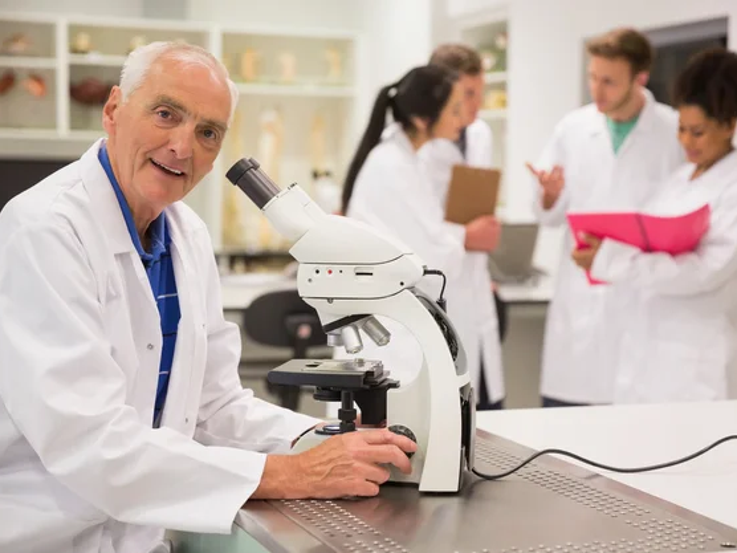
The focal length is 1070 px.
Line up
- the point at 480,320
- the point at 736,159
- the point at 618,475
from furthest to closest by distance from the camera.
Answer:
the point at 480,320, the point at 736,159, the point at 618,475

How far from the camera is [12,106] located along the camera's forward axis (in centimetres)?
638

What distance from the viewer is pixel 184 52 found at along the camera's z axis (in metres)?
1.57

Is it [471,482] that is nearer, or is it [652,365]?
[471,482]

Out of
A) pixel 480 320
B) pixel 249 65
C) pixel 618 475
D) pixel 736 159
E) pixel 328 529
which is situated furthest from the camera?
pixel 249 65

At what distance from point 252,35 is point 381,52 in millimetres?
821

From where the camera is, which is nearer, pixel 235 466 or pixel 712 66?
pixel 235 466

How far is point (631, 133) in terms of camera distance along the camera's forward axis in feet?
11.7

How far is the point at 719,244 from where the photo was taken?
2957mm

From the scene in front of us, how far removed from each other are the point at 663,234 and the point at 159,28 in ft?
13.9

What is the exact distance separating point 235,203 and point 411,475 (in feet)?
17.4

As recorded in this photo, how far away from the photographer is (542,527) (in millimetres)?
1309

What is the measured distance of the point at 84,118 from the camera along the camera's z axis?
21.2 ft

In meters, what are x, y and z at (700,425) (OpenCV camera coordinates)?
(0.64, 0.29, 2.05)

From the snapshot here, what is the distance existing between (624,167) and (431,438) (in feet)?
7.68

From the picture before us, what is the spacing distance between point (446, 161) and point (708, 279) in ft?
3.66

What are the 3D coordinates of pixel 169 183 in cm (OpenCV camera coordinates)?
(-29, -14, 159)

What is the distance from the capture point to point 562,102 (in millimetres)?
5268

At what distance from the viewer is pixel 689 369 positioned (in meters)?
3.08

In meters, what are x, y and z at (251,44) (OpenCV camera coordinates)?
(-0.74, -1.47, 6.79)

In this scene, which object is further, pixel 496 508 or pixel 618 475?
pixel 618 475

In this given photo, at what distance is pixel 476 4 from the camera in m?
5.89

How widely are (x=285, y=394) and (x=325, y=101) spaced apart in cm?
344
